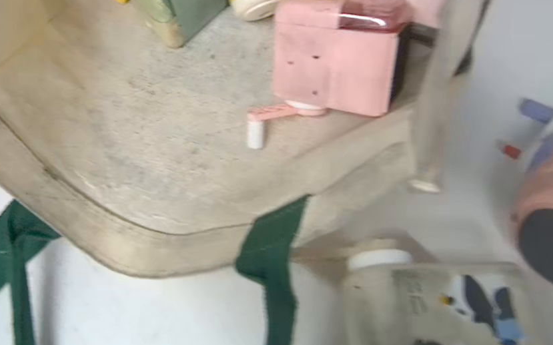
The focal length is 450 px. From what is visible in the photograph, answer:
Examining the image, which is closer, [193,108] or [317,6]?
[317,6]

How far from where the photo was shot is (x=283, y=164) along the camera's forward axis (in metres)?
0.308

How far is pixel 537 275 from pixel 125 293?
0.804ft

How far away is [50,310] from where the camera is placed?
274 mm

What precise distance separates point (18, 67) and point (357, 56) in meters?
0.220

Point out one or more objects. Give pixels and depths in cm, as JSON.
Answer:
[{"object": "mid-frame pink sharpener", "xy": [336, 61], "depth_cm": 28.5}]

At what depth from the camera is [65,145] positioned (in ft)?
0.934

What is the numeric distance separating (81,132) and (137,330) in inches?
5.10

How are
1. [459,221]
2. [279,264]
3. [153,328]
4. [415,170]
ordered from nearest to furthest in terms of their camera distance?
1. [415,170]
2. [279,264]
3. [153,328]
4. [459,221]

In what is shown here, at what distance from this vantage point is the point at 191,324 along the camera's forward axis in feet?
0.915

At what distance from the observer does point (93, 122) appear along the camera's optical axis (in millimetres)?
312

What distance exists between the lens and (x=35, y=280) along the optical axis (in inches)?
11.02

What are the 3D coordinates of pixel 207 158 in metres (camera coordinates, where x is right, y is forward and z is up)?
(-0.051, 0.320, 0.010)

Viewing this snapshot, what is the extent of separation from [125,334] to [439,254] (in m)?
0.197

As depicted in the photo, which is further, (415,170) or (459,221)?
(459,221)

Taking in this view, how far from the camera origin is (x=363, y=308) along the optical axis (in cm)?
25.1

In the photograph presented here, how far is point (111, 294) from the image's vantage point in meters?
0.281

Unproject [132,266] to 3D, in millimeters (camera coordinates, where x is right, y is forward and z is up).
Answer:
(-89, 271, -53)
